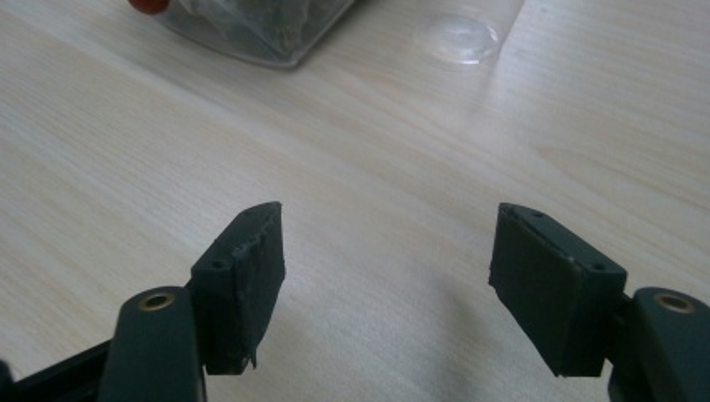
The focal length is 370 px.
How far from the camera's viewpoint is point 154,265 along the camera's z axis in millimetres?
122

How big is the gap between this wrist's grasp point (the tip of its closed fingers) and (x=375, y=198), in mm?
28

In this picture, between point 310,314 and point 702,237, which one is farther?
point 702,237

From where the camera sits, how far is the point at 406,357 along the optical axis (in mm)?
109

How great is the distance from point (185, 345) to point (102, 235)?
9.9 centimetres

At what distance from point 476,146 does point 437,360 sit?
9.0cm

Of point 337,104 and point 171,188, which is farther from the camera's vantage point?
point 337,104

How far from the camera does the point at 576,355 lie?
6.8cm

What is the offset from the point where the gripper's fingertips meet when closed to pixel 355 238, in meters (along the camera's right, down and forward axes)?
(-0.008, 0.007, 0.018)

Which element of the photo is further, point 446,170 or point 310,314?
point 446,170

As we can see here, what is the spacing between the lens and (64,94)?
16.5cm

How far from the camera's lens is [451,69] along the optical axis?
7.28 inches

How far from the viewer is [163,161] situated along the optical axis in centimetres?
14.6

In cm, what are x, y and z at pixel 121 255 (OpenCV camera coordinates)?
(-7.9, 1.9, 12.3)

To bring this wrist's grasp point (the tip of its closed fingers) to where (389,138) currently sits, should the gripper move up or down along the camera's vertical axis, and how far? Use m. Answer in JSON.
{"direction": "up", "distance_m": 0.033}

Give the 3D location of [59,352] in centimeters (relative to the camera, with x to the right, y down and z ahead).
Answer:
(-8.6, 4.5, 10.6)

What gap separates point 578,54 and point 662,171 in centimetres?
8.0

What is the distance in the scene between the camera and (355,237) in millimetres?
130

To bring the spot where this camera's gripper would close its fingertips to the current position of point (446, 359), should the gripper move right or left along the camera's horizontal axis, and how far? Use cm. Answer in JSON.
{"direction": "right", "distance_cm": 1.9}

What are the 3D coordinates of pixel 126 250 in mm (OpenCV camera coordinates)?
(-78, 17, 124)

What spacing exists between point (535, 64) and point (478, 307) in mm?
139

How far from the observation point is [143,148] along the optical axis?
149 millimetres

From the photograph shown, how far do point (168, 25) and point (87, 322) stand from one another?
0.464 ft

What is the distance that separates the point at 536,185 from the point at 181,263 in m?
0.14

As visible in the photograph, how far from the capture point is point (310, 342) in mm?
110
